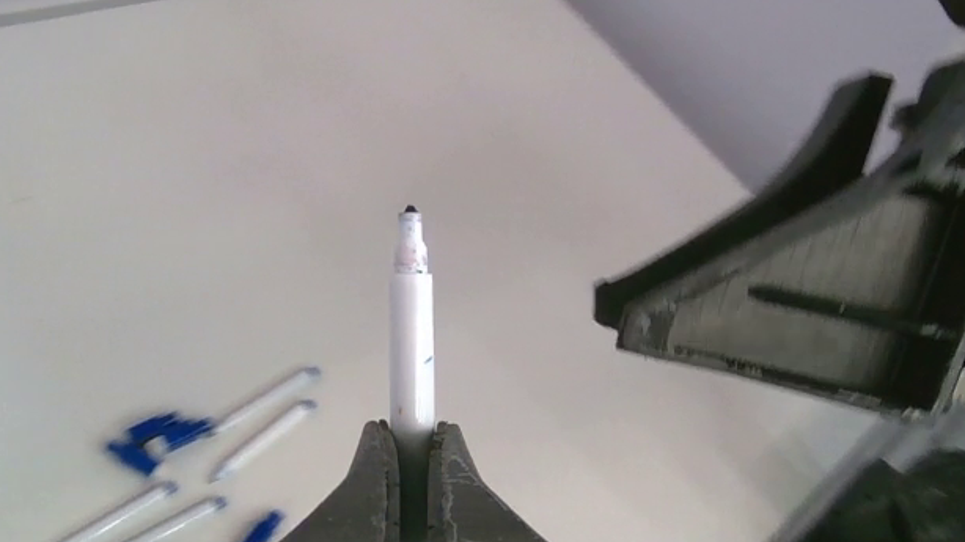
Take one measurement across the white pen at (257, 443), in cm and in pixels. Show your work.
Actual size ~ 8.6 cm
Edge pixels: (211, 478), (314, 401)
Size in pixels = sqrt((314 - 211)**2 + (478 - 401)**2) = 129 px
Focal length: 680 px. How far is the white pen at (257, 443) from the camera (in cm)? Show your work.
Depth = focal length * actual size / size in pixels = 680 * 8.6 / 129 = 45.3 cm
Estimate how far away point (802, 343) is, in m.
0.183
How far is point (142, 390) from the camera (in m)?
0.450
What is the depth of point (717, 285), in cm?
18.4
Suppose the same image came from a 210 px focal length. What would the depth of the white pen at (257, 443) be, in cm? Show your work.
Depth = focal length * actual size / size in pixels = 210 * 8.6 / 129 = 14.0 cm
